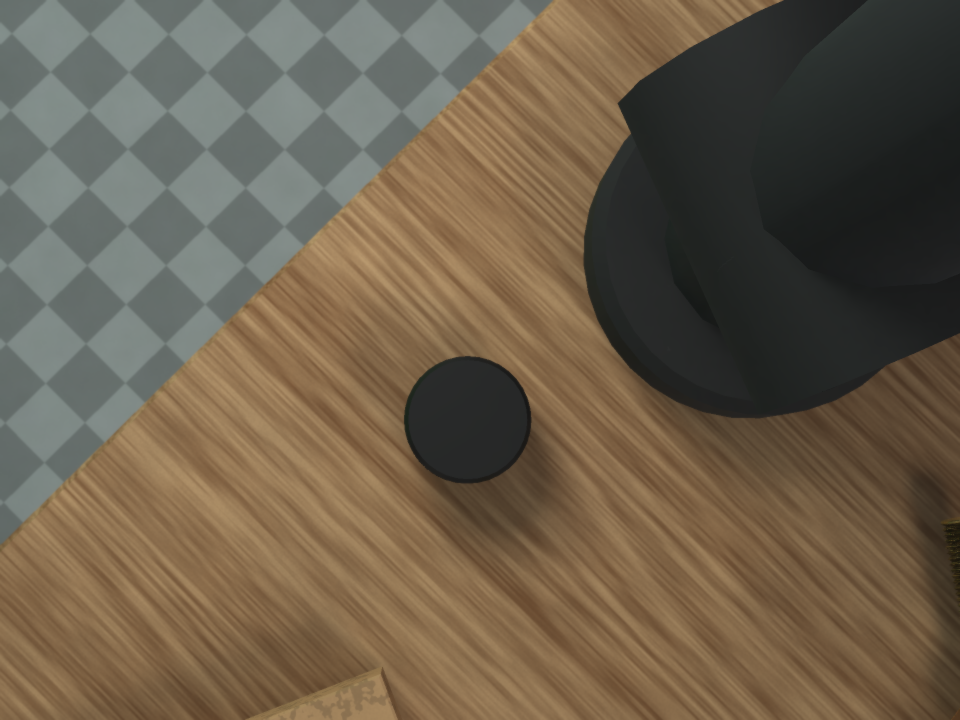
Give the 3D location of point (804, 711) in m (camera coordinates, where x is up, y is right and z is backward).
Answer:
(-0.116, 0.107, -0.535)

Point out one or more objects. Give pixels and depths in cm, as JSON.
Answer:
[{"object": "cylinder", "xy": [467, 419], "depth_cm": 51.3}]

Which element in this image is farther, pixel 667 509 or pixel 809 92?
pixel 667 509

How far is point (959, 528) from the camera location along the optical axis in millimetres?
524

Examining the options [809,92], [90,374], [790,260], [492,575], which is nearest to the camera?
[809,92]

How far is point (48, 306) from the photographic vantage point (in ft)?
3.773

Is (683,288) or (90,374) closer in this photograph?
(683,288)

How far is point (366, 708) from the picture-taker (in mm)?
507

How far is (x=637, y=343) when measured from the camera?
50.8cm

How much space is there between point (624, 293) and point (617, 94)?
0.080 meters

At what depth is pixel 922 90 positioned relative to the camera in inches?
11.97

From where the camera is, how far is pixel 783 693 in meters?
0.535

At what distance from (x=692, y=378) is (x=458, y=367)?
0.074 meters

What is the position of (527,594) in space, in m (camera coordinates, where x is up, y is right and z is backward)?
(-0.077, 0.016, -0.534)

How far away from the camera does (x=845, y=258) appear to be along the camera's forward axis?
1.230 feet

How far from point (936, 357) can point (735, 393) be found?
3.31 inches

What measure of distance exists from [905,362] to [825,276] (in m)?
0.166

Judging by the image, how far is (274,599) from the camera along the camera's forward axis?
0.531 meters
